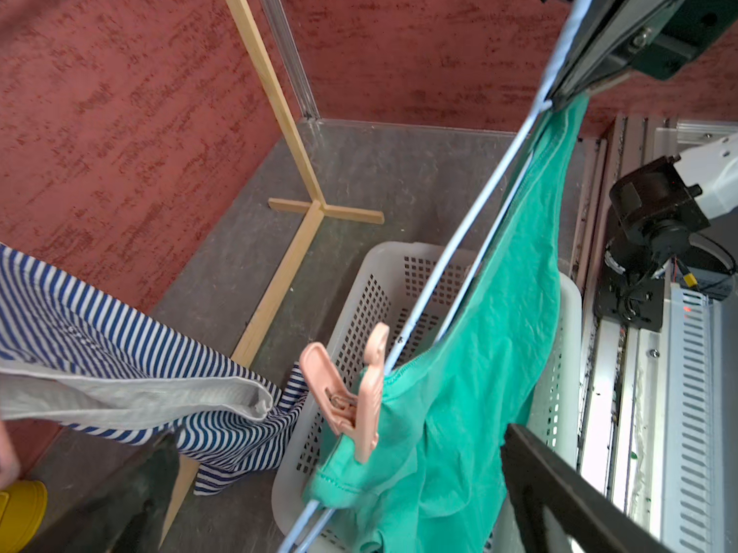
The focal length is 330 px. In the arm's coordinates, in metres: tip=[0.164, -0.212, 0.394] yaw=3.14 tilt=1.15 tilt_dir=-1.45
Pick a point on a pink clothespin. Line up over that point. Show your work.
Pink clothespin: pixel (352, 412)
Spot straight below the gripper: (416, 500)
Error right in the picture ≈ -0.005 m
Error up in the picture ≈ 0.017 m
Picture right, in the arm's axes = (cos(yaw), sin(yaw)) = (cos(3.14), sin(3.14)) = (-1.000, 0.002)
Picture up, in the arm's axes = (-sin(yaw), cos(yaw)) = (-0.002, -1.000)
Move = error right · picture right + error up · picture up = -0.005 · (-1.000, 0.002) + 0.017 · (-0.002, -1.000) = (0.005, -0.017) m
Target = tip + move = (0.164, -0.212) + (0.005, -0.017) = (0.169, -0.229) m
Distance to move = √(0.005² + (-0.017)²) = 0.018 m
Lined up to begin with (within 0.02 m)? 0.018 < 0.02, so yes
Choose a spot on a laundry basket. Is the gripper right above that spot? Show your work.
Laundry basket: pixel (398, 264)
Spot straight below the gripper: (416, 500)
Error right in the picture ≈ 0.007 m (measured parallel to the ground, though from here the point appears left of the landing spot)
Error up in the picture ≈ 0.274 m
Picture right, in the arm's axes = (cos(yaw), sin(yaw)) = (cos(3.14), sin(3.14)) = (-1.000, 0.002)
Picture up, in the arm's axes = (-sin(yaw), cos(yaw)) = (-0.002, -1.000)
Move = error right · picture right + error up · picture up = 0.007 · (-1.000, 0.002) + 0.274 · (-0.002, -1.000) = (-0.008, -0.274) m
Target = tip + move = (0.164, -0.212) + (-0.008, -0.274) = (0.156, -0.486) m
Distance to move = √((-0.008)² + (-0.274)²) = 0.274 m
Lined up (within 0.02 m)? 0.274 ≥ 0.02, so no
